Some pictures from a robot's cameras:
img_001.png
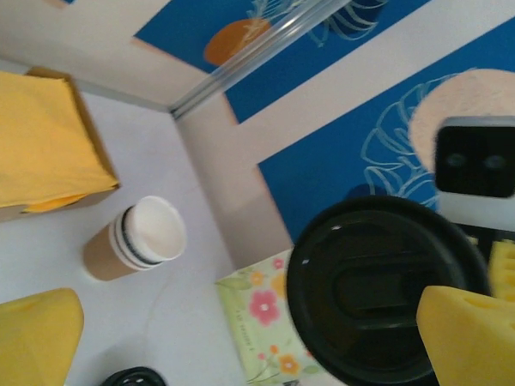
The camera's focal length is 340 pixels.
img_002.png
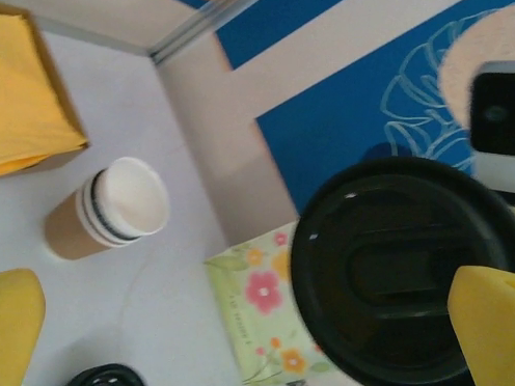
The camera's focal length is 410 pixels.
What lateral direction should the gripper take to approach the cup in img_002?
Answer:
left
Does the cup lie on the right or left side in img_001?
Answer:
left
